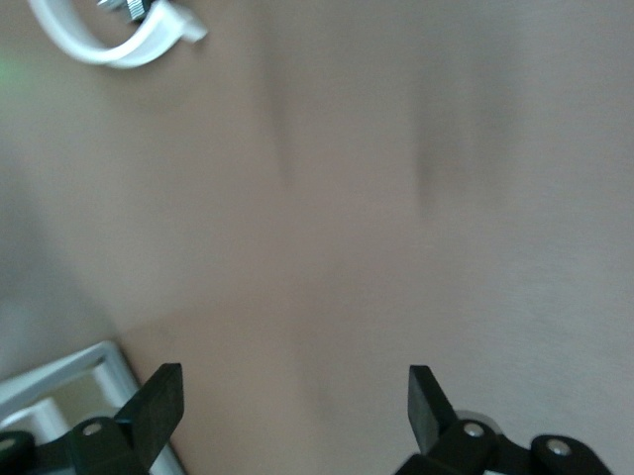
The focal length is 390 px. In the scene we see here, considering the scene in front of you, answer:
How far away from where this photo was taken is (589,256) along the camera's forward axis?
211mm

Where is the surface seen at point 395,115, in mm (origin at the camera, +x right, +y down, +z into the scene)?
(46, -77, 233)

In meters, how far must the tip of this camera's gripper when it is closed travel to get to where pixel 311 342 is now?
0.143

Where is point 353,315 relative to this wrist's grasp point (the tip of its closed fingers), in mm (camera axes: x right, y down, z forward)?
(35, -8, 119)

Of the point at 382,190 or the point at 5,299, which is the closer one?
the point at 382,190

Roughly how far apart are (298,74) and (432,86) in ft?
0.286

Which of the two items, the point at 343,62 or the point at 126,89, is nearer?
the point at 343,62

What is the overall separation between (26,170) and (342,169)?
14.03 inches

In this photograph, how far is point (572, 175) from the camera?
0.672 ft

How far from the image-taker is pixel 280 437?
35.0cm

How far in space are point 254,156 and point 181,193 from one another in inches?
3.16

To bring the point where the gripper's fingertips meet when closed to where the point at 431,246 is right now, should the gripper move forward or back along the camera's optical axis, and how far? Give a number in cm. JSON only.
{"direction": "forward", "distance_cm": 8.2}

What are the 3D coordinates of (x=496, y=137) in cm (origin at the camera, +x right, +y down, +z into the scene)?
(9.9, -5.9, 21.4)

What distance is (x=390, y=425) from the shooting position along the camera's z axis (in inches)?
11.66

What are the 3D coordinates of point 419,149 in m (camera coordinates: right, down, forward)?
(0.060, -0.056, 0.233)

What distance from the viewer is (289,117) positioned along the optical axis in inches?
10.32

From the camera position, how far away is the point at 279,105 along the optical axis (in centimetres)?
26.3

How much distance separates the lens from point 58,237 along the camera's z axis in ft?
1.341

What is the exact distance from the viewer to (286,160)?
272 millimetres

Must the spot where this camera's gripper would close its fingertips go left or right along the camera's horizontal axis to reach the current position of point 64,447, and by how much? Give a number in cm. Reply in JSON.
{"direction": "left", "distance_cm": 5.7}

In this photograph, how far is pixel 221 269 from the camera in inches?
12.79

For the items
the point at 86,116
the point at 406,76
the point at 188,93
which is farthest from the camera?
the point at 86,116

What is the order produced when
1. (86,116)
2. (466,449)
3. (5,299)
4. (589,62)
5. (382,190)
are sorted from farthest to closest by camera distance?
(5,299), (86,116), (382,190), (589,62), (466,449)

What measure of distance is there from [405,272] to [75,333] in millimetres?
401

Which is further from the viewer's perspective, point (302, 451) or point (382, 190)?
point (302, 451)

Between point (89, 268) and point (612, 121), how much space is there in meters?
0.451

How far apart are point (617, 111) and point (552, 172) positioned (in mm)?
39
